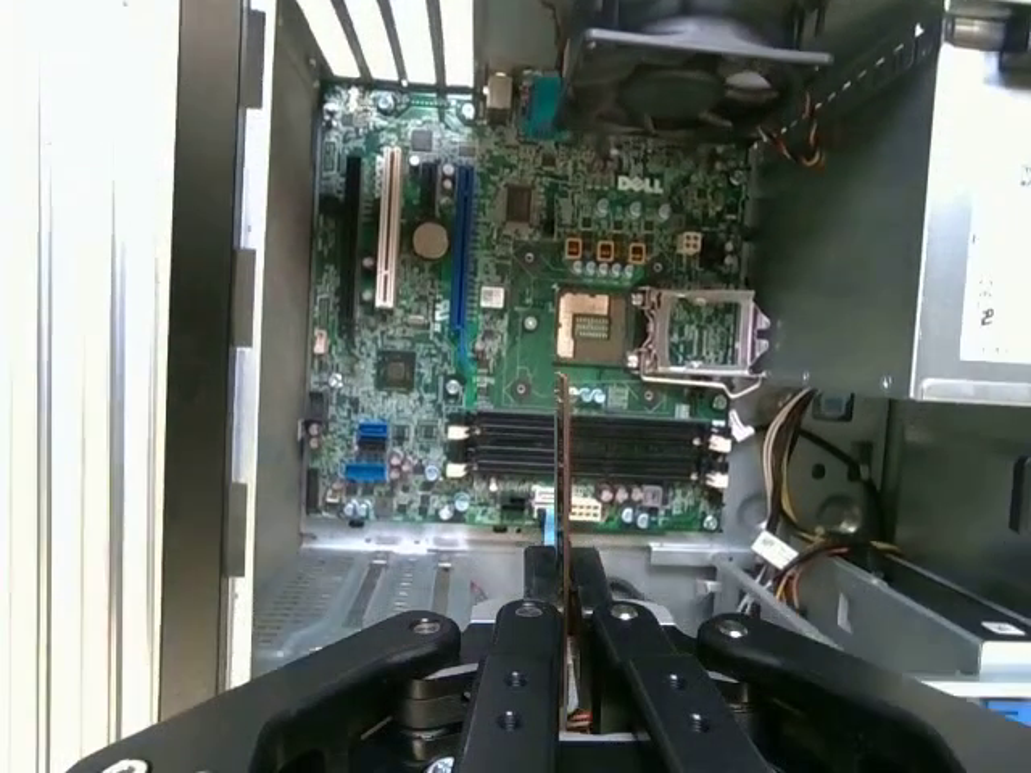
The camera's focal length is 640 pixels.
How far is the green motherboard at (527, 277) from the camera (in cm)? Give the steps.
Physical size ≈ 24.9 cm
Edges: (514, 527), (538, 75)
Size in pixels = √((538 − 514)² + (527 − 75)²) = 453 px
Depth = focal length × physical size / size in pixels = 640 × 24.9 / 453 = 35.2 cm
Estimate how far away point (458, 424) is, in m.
0.35
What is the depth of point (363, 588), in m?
0.31
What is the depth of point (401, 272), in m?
0.36
